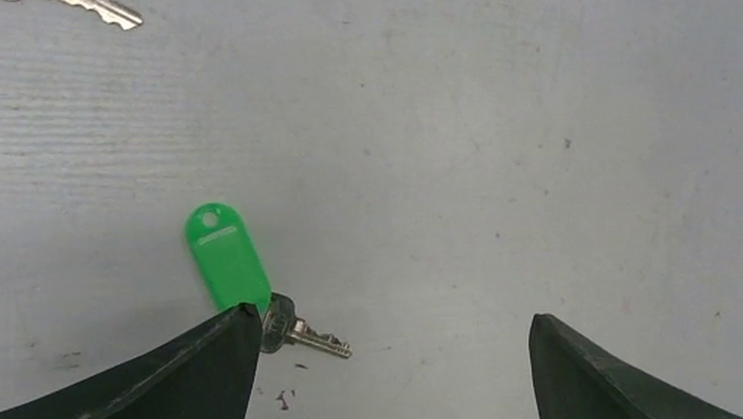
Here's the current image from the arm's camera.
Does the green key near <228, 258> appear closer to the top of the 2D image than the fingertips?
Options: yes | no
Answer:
yes
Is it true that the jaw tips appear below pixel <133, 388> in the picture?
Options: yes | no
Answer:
no
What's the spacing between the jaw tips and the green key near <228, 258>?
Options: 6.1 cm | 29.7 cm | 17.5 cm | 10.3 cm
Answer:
10.3 cm
